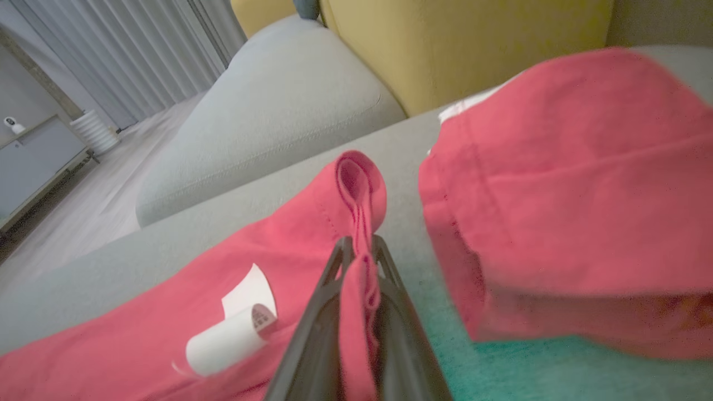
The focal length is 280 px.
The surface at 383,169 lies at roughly 241 millimeters from the camera.
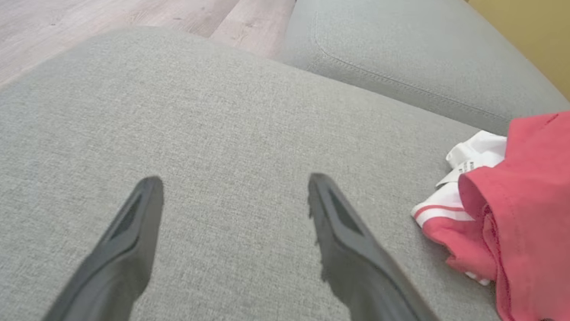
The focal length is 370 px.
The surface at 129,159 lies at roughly 235 millimeters from the camera.
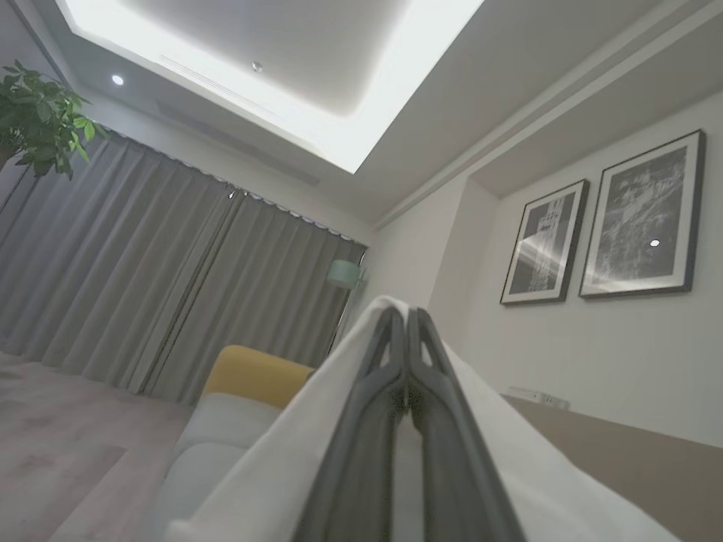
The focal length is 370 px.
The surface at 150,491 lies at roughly 1671 millimeters from the camera.
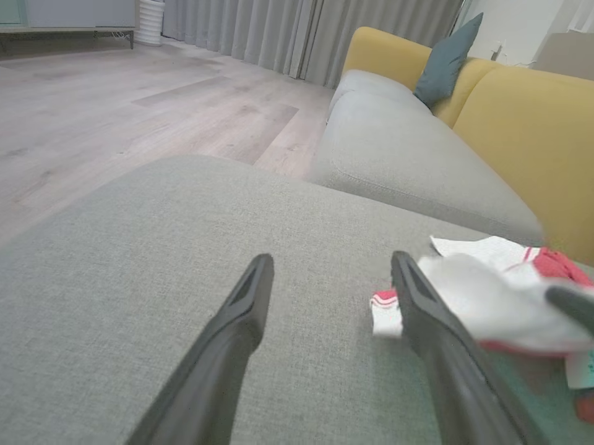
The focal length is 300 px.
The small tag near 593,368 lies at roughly 198 millimeters from the camera.
